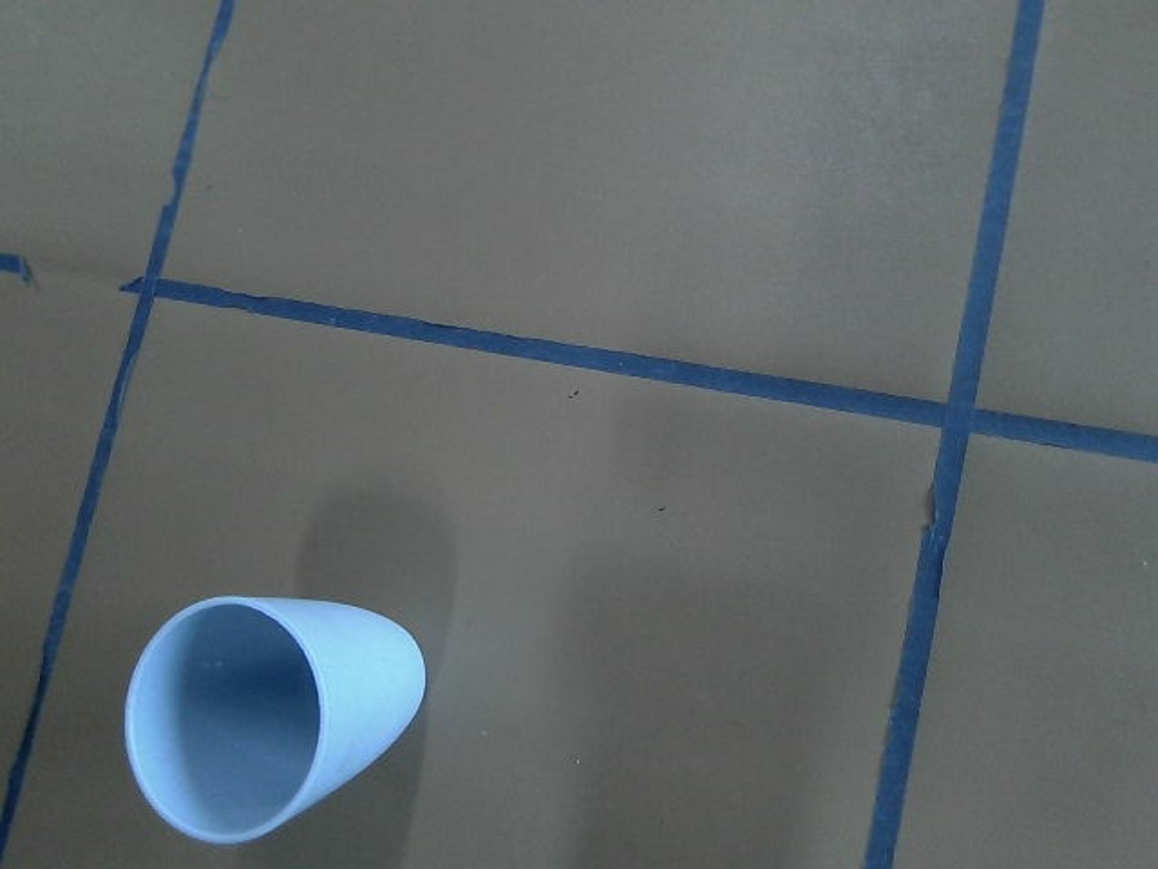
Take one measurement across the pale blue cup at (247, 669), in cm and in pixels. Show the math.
Actual size ≈ 7.7 cm
Edges: (202, 601), (328, 791)
Apparent size = √((328 − 202)² + (791 − 601)²) = 228 px
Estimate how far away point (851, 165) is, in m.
0.358
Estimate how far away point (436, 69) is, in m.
0.415
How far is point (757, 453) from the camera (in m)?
0.350
